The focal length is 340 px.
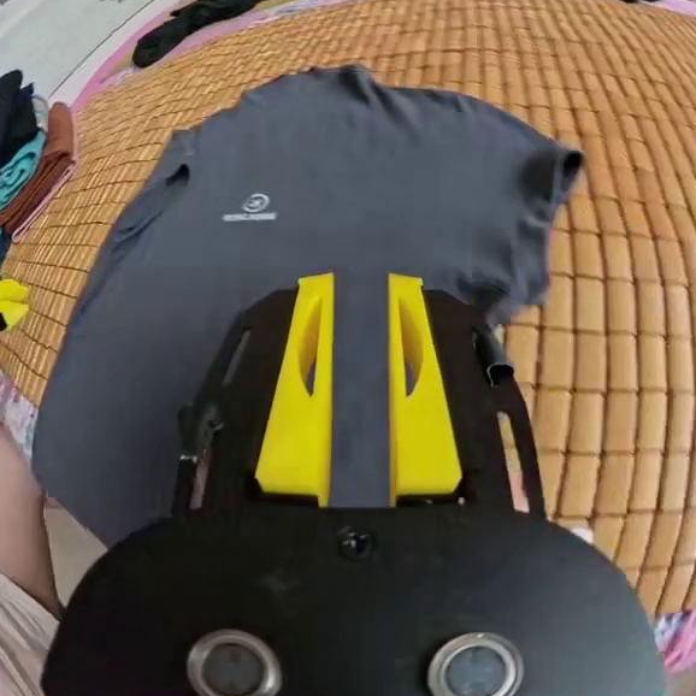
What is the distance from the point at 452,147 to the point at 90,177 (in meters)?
0.65

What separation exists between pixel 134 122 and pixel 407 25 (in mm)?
558

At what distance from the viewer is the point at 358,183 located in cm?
28.0

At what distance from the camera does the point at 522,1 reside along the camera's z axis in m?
0.30

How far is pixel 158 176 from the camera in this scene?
38.3 cm

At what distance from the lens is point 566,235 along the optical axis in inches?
8.25

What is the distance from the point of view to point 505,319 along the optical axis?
8.28 inches

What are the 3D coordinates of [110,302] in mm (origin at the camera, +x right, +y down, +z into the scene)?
(-273, -39, 332)

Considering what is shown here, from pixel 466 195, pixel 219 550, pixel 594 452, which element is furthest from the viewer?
pixel 466 195

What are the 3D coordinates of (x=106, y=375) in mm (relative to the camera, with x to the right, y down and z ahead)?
(-249, 39, 304)

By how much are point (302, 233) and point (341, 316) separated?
0.09 m

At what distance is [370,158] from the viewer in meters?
0.28

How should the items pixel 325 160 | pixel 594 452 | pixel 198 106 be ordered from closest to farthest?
pixel 594 452 → pixel 325 160 → pixel 198 106

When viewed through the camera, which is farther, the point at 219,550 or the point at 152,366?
the point at 152,366

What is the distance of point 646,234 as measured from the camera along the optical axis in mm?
187

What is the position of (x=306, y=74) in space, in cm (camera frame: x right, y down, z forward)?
(-6.1, -36.4, 35.4)

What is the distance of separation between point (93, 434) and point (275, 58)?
597 millimetres

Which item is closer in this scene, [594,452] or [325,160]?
[594,452]

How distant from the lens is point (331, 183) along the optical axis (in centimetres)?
29.0

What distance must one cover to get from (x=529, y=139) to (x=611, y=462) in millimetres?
271

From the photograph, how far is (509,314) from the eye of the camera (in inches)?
8.28

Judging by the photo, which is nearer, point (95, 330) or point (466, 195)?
point (466, 195)

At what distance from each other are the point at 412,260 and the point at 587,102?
0.27 m
